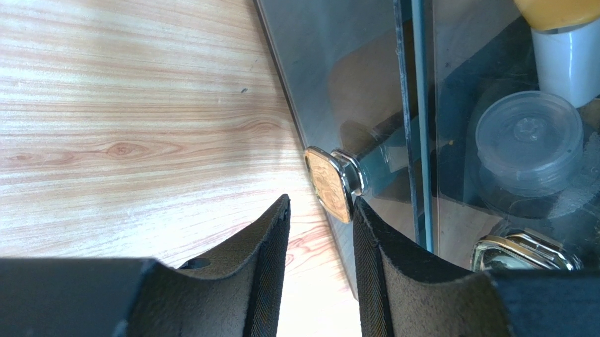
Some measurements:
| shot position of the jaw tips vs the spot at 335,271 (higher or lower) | Higher. |
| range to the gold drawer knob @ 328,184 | 14.3 centimeters. |
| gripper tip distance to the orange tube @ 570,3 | 11.1 centimeters. |
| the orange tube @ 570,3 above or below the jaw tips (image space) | Above. |
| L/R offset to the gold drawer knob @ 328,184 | Right 0.4 centimeters. |
